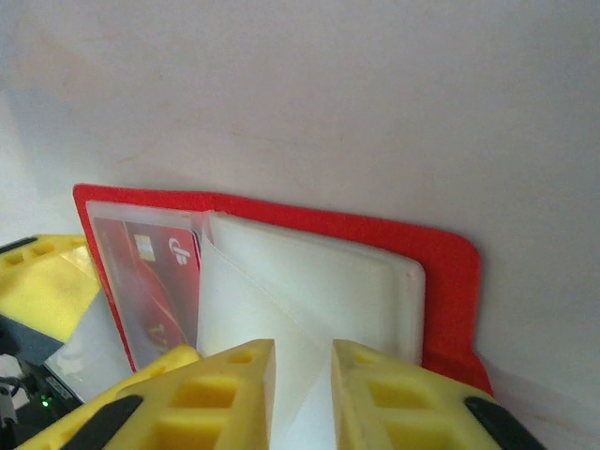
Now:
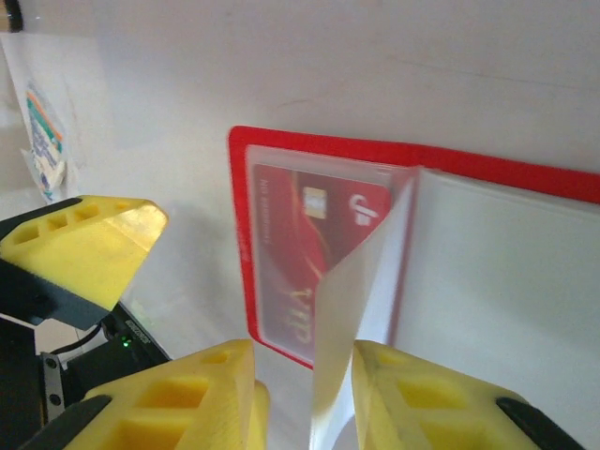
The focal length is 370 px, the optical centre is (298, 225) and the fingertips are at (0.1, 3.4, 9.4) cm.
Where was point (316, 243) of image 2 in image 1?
[155, 283]
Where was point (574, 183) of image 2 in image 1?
[309, 218]
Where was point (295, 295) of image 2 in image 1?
[152, 332]
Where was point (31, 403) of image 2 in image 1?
out of view
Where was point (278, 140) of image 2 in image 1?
[107, 194]
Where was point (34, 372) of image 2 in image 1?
out of view
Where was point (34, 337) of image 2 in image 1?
out of view
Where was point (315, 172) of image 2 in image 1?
[138, 221]
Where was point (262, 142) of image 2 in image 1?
[96, 197]
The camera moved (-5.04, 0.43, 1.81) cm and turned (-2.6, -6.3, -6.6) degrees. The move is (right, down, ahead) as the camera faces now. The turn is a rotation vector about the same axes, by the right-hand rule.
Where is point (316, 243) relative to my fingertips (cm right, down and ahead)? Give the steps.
In image 1: (155, 283)
Lens distortion: small
Without the rotation = (155, 283) rotated by (2.6, 6.3, 6.6) degrees = (196, 250)
Disparity in x = 196 − 316 = -120 px
Pixels from centre = 196 − 298 = -102 px
Depth = (focal length × move right − pixels from centre × move ahead) / disparity = (370 × (-5.04) − (-102) × 1.81) / (-120) = (-1864.8 − (-184.62)) / (-120) = -1680.18 / (-120) = 14.0 cm
Right of the camera = (x − centre x) × depth / focal length = (316 − 298) × 14.0 / 370 = 0.7 cm
Down from the camera = (y − centre y) × depth / focal length = (243 − 225) × 14.0 / 370 = 0.7 cm
From the fingertips = (right, down, depth) − fingertips = (0.7, 0.7, 14.0) − (0.1, 3.4, 9.4) = (0.6, -2.7, 4.6) cm
Between the fingers? no
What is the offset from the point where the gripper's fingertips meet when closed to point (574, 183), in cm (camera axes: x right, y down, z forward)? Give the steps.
In image 1: (309, 218)
Lens distortion: small
Without the rotation = (309, 218) rotated by (2.6, 6.3, 6.6) degrees = (352, 205)
Disparity in x = 352 − 574 = -222 px
Pixels from centre = 352 − 298 = 54 px
Depth = (focal length × move right − pixels from centre × move ahead) / disparity = (370 × (-5.04) − 54 × 1.81) / (-222) = (-1864.8 − 97.74) / (-222) = -1962.54 / (-222) = 8.8 cm
Right of the camera = (x − centre x) × depth / focal length = (574 − 298) × 8.8 / 370 = 6.6 cm
Down from the camera = (y − centre y) × depth / focal length = (183 − 225) × 8.8 / 370 = -1.0 cm
From the fingertips = (right, down, depth) − fingertips = (6.6, -1.0, 8.8) − (0.1, 3.4, 9.4) = (6.5, -4.4, -0.6) cm
Between the fingers? no
